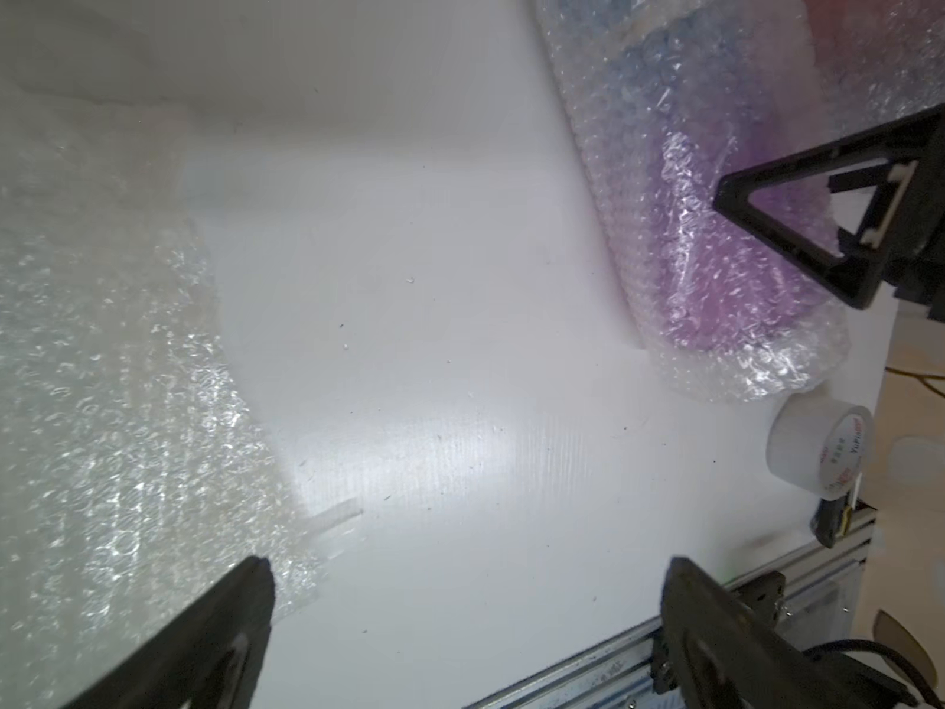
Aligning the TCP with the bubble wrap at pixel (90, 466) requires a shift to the left.
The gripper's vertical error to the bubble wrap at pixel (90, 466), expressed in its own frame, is 4.2 centimetres down.
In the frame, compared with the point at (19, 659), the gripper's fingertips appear higher.
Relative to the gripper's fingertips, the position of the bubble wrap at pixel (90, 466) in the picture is higher.
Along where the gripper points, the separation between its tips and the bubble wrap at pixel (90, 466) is 8.2 centimetres.
